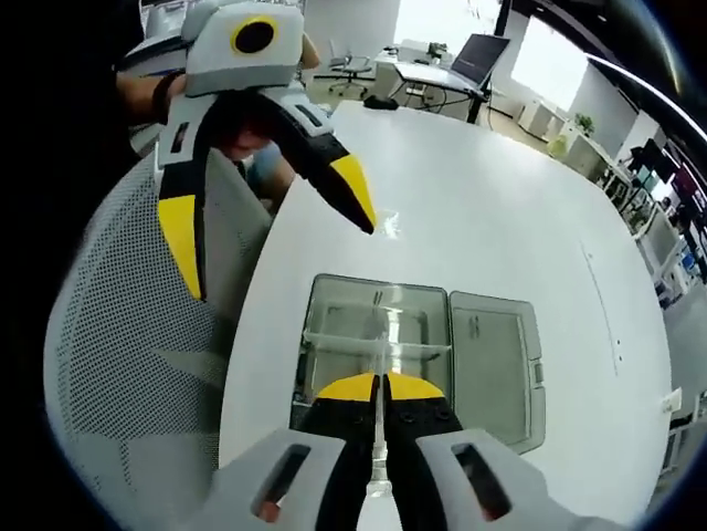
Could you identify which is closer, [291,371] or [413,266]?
[291,371]

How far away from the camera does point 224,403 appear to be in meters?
0.16

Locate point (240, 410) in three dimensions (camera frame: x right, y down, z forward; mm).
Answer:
(-119, 128, 160)

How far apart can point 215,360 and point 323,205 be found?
236 mm

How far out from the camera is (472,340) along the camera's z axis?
0.653ft

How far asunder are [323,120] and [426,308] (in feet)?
0.61

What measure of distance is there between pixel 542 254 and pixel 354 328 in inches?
12.90

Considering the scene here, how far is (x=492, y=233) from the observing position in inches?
12.51

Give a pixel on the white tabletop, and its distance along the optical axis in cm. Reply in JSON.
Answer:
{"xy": [497, 232], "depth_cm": 32.2}

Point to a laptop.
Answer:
(486, 55)

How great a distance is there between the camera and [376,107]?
0.55 metres

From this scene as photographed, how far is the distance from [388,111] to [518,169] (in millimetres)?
387

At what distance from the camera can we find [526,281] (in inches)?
10.93

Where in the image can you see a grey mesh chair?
[122,365]

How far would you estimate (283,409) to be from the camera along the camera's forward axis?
0.17 metres

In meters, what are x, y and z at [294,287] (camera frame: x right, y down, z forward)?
(-0.080, 0.018, 0.237)

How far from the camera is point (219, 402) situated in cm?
17.2

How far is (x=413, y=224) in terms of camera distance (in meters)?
0.31

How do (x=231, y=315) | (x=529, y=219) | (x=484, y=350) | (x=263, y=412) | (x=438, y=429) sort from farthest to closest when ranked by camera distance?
(x=529, y=219) → (x=231, y=315) → (x=484, y=350) → (x=263, y=412) → (x=438, y=429)

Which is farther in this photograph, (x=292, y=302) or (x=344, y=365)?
(x=292, y=302)
